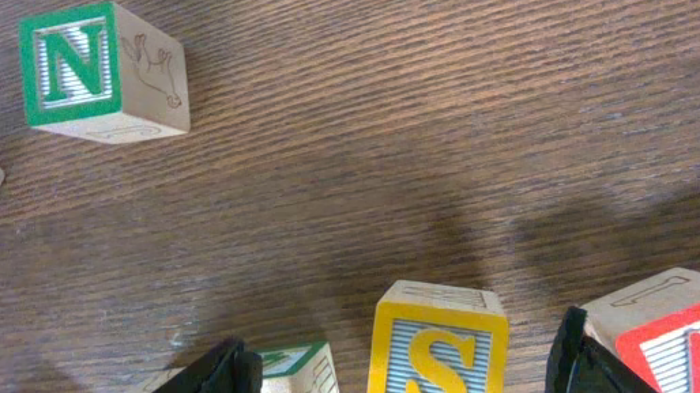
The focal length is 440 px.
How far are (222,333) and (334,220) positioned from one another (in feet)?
0.172

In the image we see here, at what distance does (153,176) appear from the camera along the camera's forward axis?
153 mm

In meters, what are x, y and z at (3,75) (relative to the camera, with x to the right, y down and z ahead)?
(-0.125, -0.044, 0.169)

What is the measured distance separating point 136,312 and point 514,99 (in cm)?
14.0

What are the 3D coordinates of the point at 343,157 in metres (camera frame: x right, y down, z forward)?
(-0.002, -0.012, 0.138)

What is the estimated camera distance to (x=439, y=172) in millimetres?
131

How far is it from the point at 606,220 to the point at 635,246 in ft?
0.034

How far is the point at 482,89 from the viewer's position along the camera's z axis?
5.10 inches

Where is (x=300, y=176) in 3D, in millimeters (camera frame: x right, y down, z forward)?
(-15, -6, 141)

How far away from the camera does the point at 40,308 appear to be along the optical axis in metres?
0.162

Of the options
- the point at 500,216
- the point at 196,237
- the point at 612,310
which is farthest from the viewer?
the point at 196,237

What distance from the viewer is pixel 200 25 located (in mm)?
151

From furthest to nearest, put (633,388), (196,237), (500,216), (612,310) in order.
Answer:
(196,237) > (500,216) > (612,310) > (633,388)

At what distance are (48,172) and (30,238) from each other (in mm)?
25

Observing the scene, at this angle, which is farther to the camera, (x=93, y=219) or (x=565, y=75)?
(x=93, y=219)

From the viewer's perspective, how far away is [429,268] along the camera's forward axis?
131mm

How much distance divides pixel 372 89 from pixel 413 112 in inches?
0.58

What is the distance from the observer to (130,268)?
154 millimetres

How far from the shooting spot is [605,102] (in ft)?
0.398

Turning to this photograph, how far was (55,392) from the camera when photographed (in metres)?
0.159

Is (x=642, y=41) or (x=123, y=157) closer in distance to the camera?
(x=642, y=41)

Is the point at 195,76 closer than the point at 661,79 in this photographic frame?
No

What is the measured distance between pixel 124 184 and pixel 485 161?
0.120 metres
